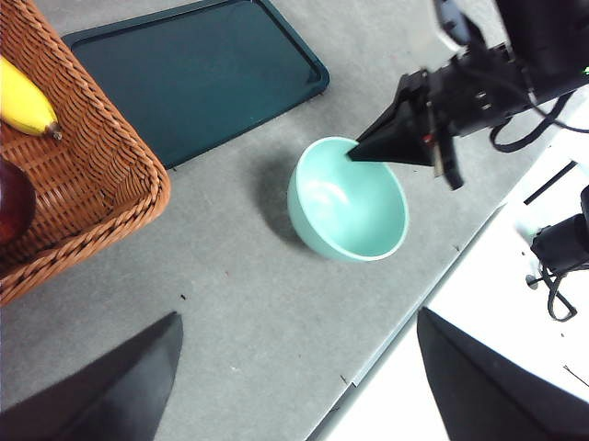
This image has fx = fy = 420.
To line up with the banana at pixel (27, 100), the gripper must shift left.
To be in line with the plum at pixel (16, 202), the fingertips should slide 189 mm left.
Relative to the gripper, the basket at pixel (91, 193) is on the left.
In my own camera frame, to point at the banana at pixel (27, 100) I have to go up.
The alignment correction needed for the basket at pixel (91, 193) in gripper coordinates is 175 mm left and 29 mm down.
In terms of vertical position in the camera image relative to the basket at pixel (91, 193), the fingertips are further down.
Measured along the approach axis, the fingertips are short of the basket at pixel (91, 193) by 229 mm.
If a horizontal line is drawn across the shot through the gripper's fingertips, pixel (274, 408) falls below it.
